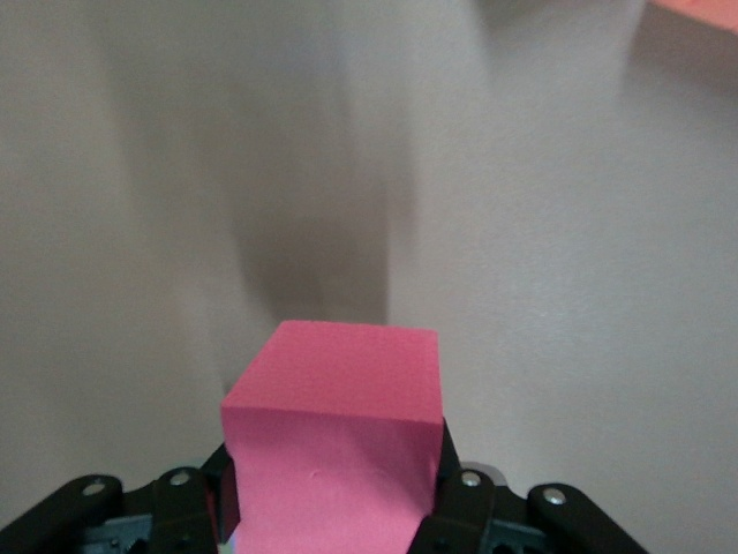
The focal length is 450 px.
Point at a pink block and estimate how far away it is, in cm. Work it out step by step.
Pixel: (334, 412)
Endpoints: (225, 437), (442, 437)
Size in the image = 442 − 225 = 217 px
Physical size ≈ 5.8 cm
Distance from the camera = focal length × physical size ÷ size in the image = 450 × 5.8 ÷ 217 = 12.0 cm
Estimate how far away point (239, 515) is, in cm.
12.9
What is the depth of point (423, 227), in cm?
22.8
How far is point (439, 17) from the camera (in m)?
0.201
